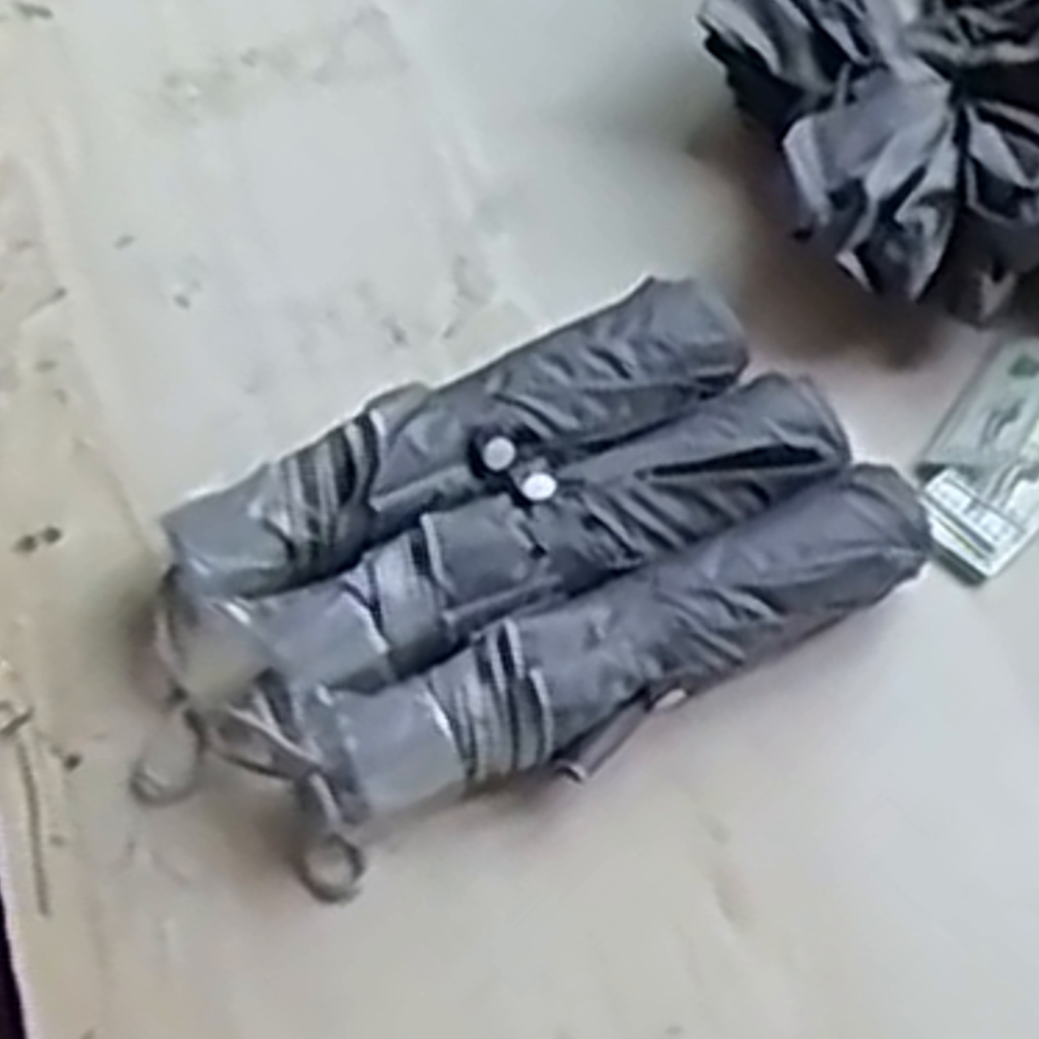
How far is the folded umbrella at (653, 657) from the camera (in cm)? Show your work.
Edge pixels: (308, 822), (920, 500)
Actual size ~ 26.8 cm
Size in pixels = sqrt((920 - 308)**2 + (822 - 500)**2) = 692 px
Focal length ~ 1890 px
Distance from the camera = focal length * actual size / size in pixels = 1890 * 26.8 / 692 = 73.2 cm
